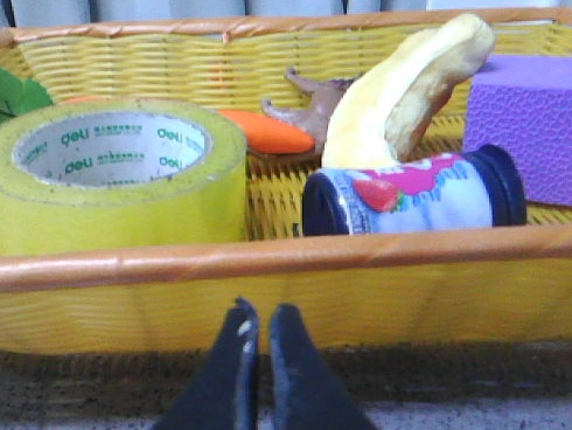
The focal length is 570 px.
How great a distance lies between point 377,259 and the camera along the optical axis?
0.151 m

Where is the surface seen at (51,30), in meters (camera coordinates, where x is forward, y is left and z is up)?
(0.376, 0.158, 0.124)

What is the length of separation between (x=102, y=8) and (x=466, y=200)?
49.7 cm

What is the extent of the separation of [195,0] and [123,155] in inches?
14.01

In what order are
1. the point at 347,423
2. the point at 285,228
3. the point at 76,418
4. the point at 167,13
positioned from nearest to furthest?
the point at 347,423 < the point at 76,418 < the point at 285,228 < the point at 167,13

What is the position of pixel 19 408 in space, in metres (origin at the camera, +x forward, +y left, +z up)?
(0.189, 0.088, -0.064)

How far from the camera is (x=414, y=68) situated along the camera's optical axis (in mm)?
305

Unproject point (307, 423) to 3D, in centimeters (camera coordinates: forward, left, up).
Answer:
(7.5, -0.3, -2.7)

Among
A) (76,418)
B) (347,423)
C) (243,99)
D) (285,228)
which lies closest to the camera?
(347,423)

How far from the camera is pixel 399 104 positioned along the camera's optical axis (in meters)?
0.302

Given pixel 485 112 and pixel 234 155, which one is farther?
pixel 485 112

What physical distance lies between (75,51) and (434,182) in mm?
270

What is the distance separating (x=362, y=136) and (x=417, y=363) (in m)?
0.124

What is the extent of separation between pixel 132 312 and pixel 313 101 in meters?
0.224

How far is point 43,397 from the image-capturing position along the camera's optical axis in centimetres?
19.3

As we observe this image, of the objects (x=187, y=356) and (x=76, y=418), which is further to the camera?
(x=187, y=356)

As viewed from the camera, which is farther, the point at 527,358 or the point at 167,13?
the point at 167,13

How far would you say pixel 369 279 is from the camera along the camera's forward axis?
0.523ft

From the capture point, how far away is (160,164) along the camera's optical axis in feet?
0.929

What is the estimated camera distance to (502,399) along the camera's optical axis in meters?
0.201

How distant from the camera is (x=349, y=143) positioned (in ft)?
0.968

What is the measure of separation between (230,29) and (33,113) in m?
0.171

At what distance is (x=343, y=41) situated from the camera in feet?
1.311
